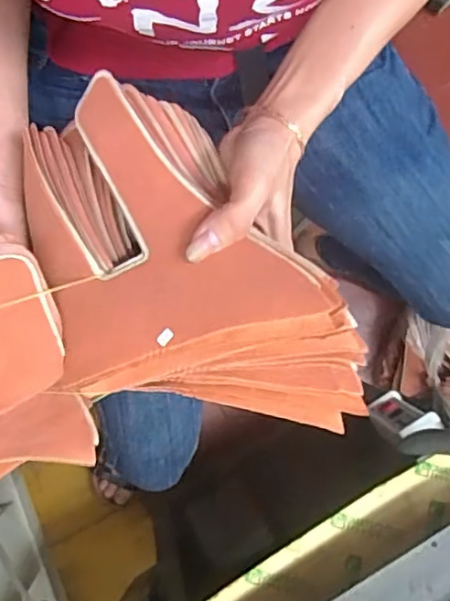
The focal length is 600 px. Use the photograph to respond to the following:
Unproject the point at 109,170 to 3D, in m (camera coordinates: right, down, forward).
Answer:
(-0.069, -0.077, 0.349)

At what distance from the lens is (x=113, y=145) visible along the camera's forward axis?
0.351 meters

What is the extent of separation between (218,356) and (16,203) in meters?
0.160

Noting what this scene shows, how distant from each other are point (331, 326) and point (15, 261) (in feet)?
0.577

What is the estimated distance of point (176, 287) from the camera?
0.318 meters

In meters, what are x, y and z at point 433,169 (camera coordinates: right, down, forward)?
(0.194, -0.123, 0.571)

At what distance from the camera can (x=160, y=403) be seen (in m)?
0.582

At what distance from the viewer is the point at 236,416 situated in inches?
38.02

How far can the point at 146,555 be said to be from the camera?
105.0cm

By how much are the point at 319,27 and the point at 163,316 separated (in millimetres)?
212

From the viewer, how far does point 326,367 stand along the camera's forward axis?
0.321 metres

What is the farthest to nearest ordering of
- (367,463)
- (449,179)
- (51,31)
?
(367,463) → (449,179) → (51,31)

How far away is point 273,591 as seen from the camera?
0.595 metres

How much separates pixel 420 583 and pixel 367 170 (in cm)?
35.1

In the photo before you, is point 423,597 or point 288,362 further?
point 423,597

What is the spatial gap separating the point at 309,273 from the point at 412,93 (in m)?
0.320

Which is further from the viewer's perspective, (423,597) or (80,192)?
(423,597)

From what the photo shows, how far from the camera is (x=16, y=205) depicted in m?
0.361

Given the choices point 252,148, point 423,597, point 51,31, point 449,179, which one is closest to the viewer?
point 252,148

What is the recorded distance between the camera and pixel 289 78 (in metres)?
0.375

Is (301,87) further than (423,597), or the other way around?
(423,597)

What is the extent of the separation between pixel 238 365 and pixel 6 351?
0.127 metres

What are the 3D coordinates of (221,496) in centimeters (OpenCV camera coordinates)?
(-0.6, 28.5, 90.0)
